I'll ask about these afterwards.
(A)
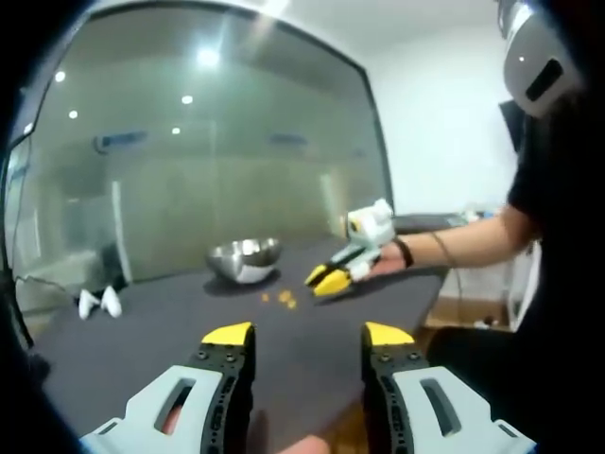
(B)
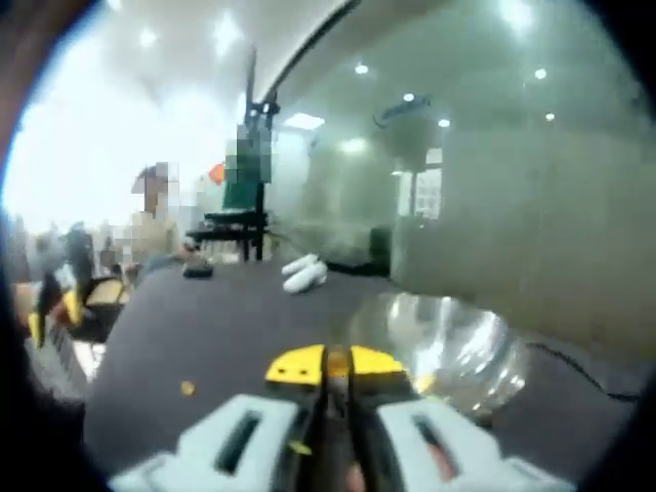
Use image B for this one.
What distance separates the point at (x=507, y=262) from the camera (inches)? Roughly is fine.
14 in
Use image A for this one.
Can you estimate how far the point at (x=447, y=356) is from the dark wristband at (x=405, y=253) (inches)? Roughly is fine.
10 in
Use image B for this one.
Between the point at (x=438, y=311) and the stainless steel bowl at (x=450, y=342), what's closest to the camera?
The stainless steel bowl at (x=450, y=342)
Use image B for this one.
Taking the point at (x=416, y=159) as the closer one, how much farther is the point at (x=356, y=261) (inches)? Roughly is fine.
7 in
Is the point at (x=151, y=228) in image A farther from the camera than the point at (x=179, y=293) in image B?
Yes
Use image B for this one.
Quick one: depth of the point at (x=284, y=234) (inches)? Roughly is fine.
58 in
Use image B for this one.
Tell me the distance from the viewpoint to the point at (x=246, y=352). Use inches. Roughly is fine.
10 in
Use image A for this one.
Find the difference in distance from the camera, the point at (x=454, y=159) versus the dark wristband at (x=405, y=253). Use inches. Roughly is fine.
32 in
